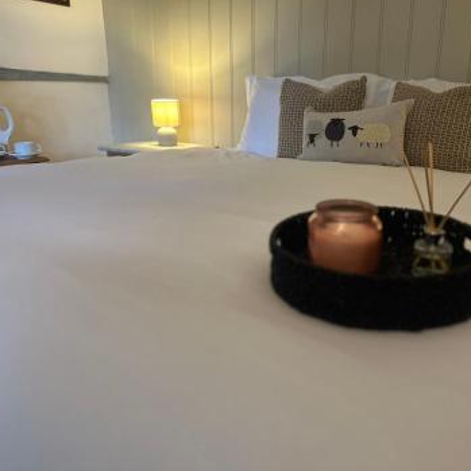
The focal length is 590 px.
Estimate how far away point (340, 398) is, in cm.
94.0
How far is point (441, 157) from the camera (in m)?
2.153
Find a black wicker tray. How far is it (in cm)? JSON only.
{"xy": [392, 278], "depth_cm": 102.5}
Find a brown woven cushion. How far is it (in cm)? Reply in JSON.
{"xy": [446, 124], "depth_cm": 214.9}
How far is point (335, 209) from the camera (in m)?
1.130
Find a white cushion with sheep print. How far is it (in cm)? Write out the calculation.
Location: (356, 135)
Edge pixels: (302, 139), (404, 130)
Span in the image = √((404 - 302)² + (139 - 130)²) = 102 px
True span ≈ 37.6 cm
Depth = focal length × true span / span in the image = 590 × 37.6 / 102 = 217.5 cm
